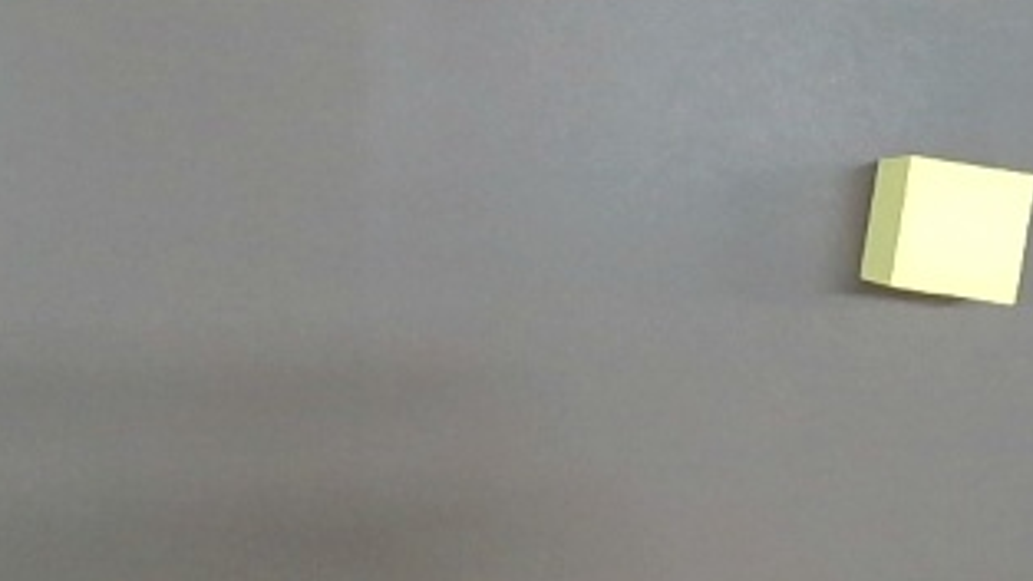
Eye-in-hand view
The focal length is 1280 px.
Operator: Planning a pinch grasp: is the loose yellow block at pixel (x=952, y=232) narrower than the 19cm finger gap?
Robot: Yes
